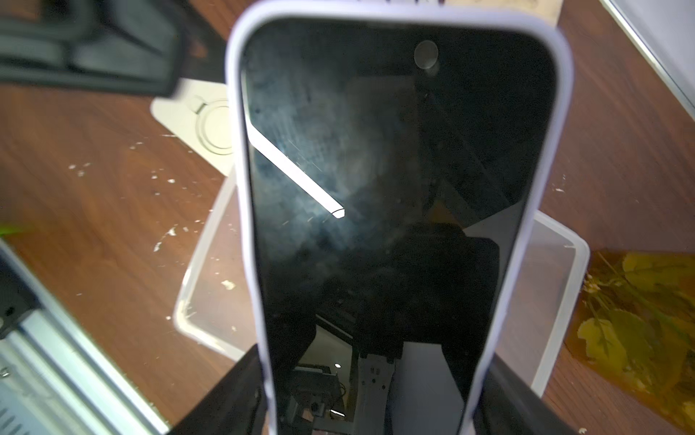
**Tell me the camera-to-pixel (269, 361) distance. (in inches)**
3.2

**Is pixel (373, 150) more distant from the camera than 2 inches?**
yes

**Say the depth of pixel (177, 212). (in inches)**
10.9

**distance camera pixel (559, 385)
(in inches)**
11.8

